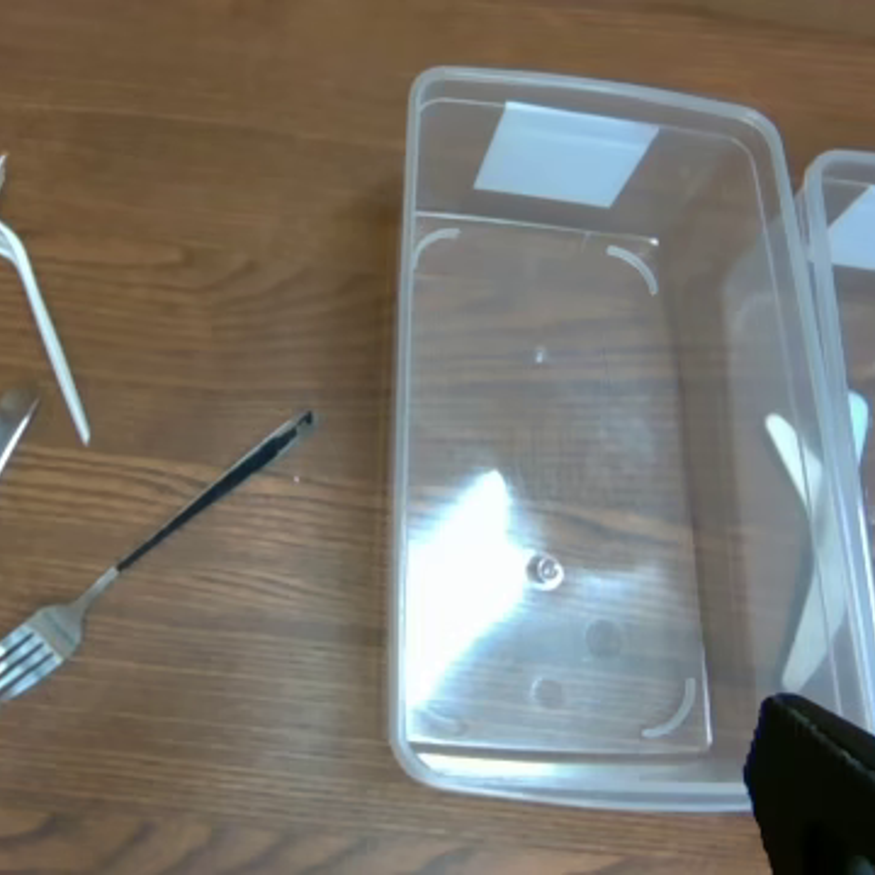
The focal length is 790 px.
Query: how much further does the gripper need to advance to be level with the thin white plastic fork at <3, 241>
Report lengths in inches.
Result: The thin white plastic fork at <3, 241>: 13.7 in.
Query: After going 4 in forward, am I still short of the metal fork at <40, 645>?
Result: Yes
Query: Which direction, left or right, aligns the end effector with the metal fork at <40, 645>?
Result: I'm going with left.
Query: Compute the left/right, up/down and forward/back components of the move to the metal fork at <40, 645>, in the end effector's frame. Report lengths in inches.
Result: Shift 5.8 in to the left, 6.5 in down and 8.0 in forward.
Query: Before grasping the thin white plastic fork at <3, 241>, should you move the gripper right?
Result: No
